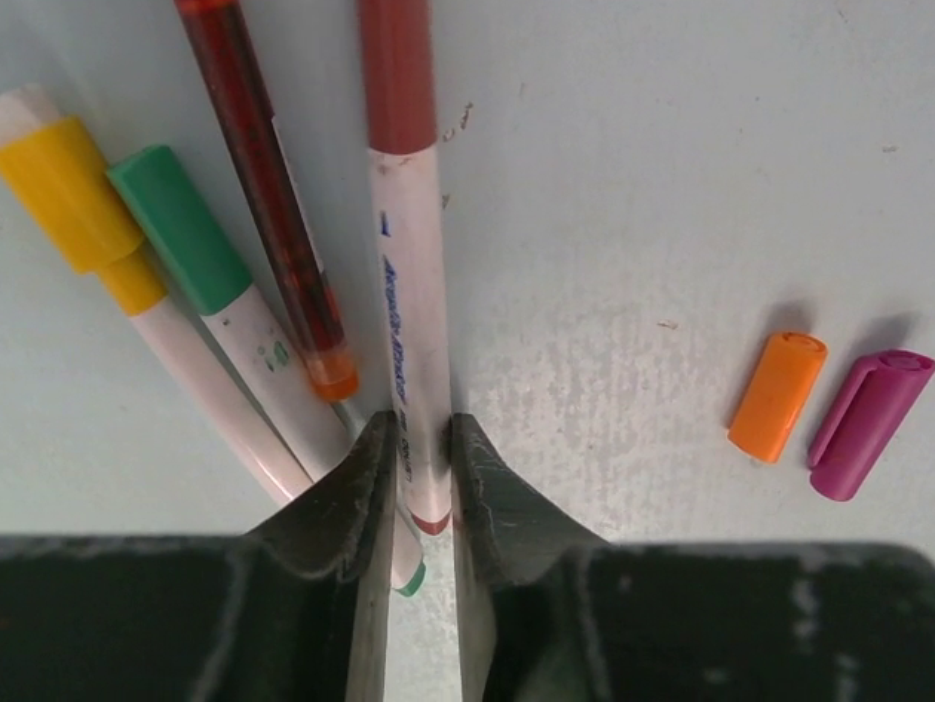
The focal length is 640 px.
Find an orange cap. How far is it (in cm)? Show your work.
Location: (794, 352)
Opposite edges: (747, 454), (803, 334)
Size in pixels = √((803 - 747)² + (454 - 334)²) = 132 px
Real size ≈ 3.2 cm
Depth = focal length × real size / size in pixels = 640 × 3.2 / 132 = 15.5 cm
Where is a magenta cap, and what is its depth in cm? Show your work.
Location: (891, 374)
Opposite edges: (815, 488), (905, 350)
Size in pixels = √((905 - 815)² + (488 - 350)²) = 165 px
Real size ≈ 4.1 cm
Depth = focal length × real size / size in pixels = 640 × 4.1 / 165 = 15.9 cm
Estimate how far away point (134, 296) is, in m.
0.12
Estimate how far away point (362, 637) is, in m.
0.07
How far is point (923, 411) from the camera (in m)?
0.16
